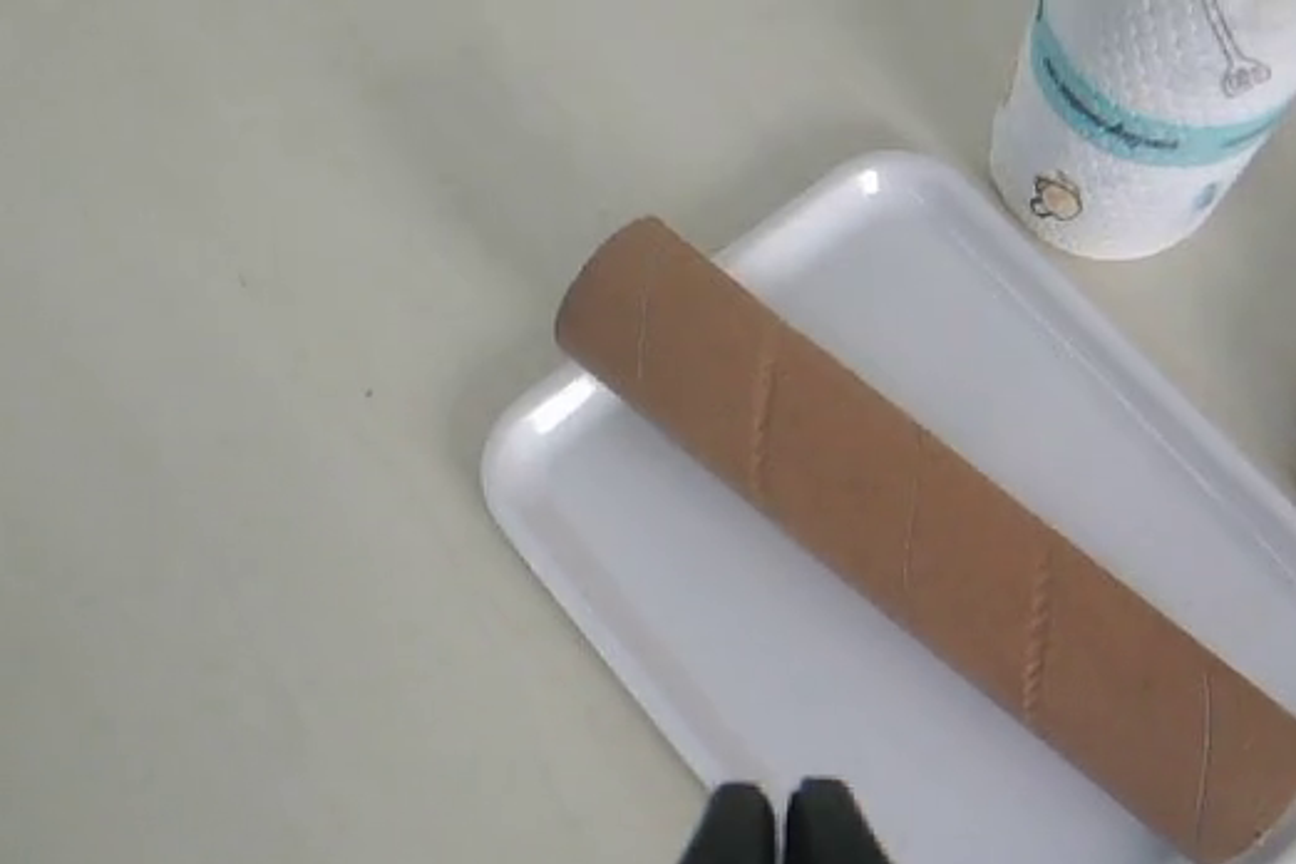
In the wrist camera image, does the white tray at (721, 671) need to be moved right or left to be at the empty cardboard tube?
A: left B: right
B
Looking at the gripper camera image, is the empty cardboard tube wider than 2 centimeters?
A: Yes B: No
A
Relative to the white tray at (721, 671), is the empty cardboard tube up or down in the image?
A: up B: down
A
